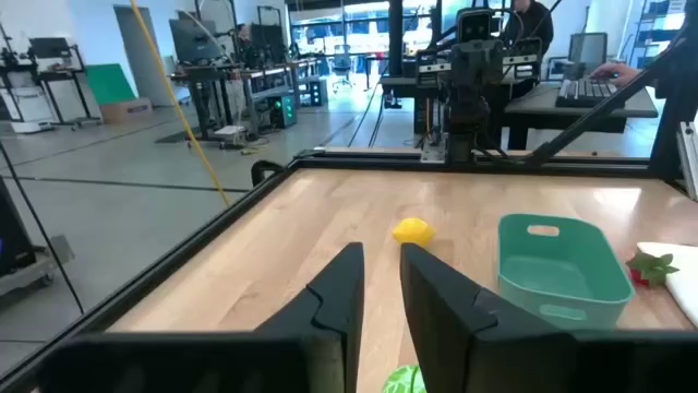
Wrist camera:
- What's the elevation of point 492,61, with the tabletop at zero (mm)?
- 221 mm
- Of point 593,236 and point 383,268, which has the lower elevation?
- point 383,268
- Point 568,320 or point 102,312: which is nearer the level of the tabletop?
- point 102,312
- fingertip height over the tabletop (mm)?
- 203 mm
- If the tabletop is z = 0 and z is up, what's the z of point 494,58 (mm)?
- 224 mm
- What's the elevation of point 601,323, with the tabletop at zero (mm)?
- 41 mm
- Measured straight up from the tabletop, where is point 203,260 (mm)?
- 0 mm
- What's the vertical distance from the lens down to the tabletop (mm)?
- 267 mm
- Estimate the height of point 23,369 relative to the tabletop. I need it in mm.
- 22 mm
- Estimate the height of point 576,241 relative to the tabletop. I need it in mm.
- 41 mm
